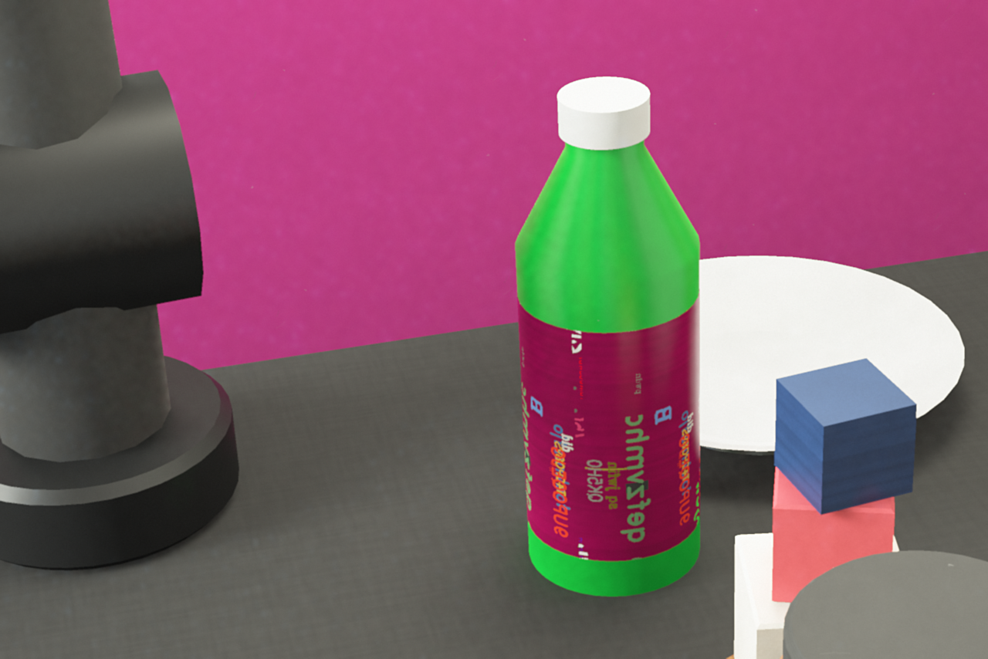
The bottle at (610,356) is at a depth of seventy-two centimetres.
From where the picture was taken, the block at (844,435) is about fifty-eight centimetres away.
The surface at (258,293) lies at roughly one hundred fifteen centimetres from the camera.
